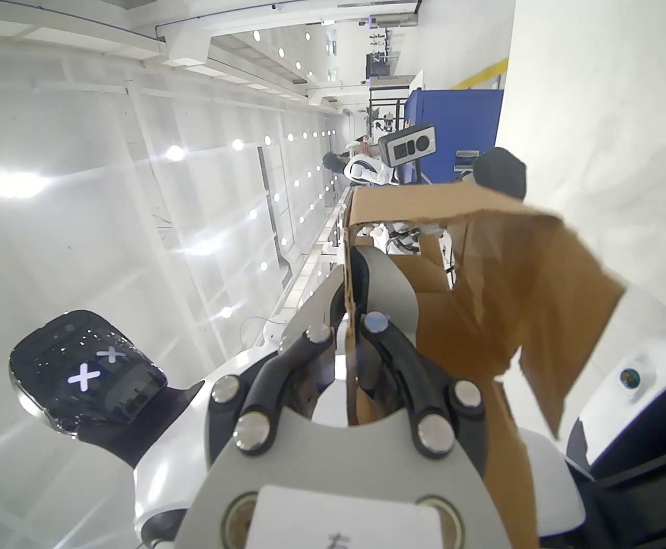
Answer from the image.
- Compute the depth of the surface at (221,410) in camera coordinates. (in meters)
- The camera is 0.067 m from the surface at (221,410).
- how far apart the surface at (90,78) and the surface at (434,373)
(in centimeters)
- I'd say 486.6 cm.
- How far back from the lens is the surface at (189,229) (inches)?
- Roughly 162.4 in.
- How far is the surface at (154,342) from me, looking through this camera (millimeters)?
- Maybe 3499 mm.
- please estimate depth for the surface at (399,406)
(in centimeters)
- Roughly 7.1 cm from the viewpoint.
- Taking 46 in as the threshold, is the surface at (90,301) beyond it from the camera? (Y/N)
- Y
